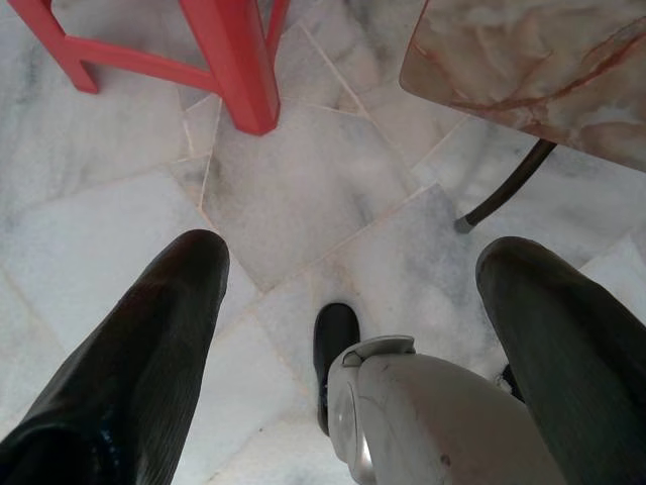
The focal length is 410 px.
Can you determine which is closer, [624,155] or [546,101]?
[546,101]

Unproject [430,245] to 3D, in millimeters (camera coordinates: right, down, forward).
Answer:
(171, 7, 658)

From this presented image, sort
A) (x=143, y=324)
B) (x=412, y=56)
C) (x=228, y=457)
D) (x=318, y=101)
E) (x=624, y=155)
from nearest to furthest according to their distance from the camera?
1. (x=143, y=324)
2. (x=412, y=56)
3. (x=624, y=155)
4. (x=228, y=457)
5. (x=318, y=101)

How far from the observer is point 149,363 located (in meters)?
0.06

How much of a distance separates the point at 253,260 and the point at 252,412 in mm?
231

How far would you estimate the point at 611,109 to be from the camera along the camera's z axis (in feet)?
1.15

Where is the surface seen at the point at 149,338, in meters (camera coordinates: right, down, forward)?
(-0.027, 0.015, 0.063)

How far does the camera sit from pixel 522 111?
1.287 feet

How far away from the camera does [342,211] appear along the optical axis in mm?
656

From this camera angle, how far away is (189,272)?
81 mm

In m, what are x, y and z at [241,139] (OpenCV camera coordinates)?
(-0.134, -0.163, 0.660)

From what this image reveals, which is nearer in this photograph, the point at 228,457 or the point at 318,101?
the point at 228,457

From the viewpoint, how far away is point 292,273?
2.103 feet

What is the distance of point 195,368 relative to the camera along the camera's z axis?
7.9 cm

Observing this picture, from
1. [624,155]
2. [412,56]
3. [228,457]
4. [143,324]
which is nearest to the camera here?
[143,324]

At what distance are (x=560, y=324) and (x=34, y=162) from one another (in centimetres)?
77.5

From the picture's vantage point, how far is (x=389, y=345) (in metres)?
0.30

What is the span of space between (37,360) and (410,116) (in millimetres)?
700

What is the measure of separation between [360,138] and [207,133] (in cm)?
24.9

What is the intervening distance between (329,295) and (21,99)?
58.7 cm

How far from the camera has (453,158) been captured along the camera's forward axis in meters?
0.68

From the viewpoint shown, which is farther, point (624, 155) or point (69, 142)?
point (69, 142)

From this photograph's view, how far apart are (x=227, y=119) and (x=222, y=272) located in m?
0.61
